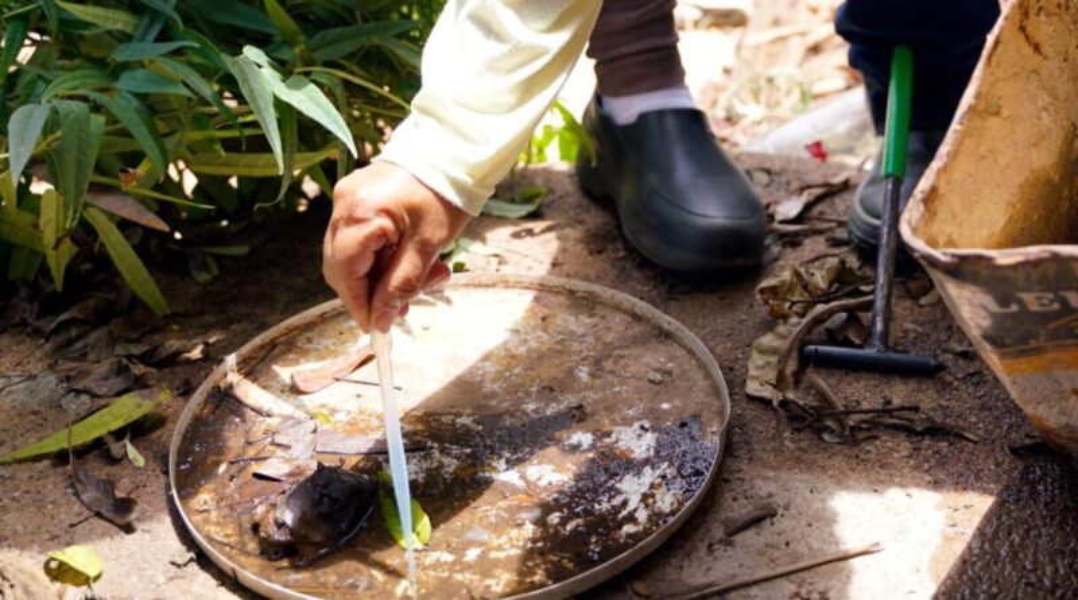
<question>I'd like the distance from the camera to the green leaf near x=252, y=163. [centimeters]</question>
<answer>Approximately 164.6 cm</answer>
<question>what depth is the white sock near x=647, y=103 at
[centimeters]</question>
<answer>Approximately 182.3 cm</answer>
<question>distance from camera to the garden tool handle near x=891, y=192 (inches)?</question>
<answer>Approximately 63.3 in</answer>
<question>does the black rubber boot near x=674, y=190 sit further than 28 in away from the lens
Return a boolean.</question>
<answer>True</answer>
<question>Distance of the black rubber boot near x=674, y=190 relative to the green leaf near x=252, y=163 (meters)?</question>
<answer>Approximately 0.444 m</answer>
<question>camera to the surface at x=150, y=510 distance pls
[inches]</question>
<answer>Approximately 56.8 in</answer>
